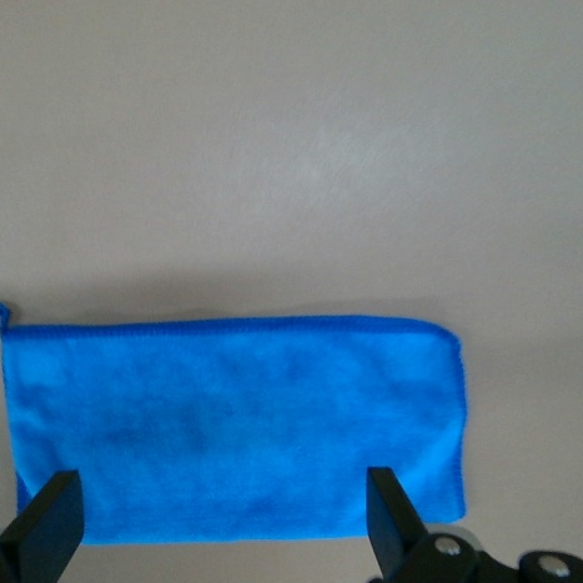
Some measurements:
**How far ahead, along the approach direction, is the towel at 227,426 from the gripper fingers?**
138 mm.

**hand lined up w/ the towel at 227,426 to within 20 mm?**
Nope.

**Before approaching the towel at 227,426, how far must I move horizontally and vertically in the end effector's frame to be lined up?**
6 mm to the left; 35 mm down.

